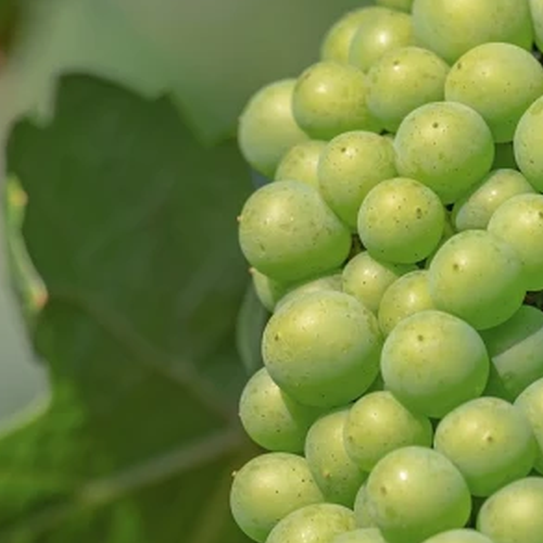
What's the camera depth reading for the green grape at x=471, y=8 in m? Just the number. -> 0.324
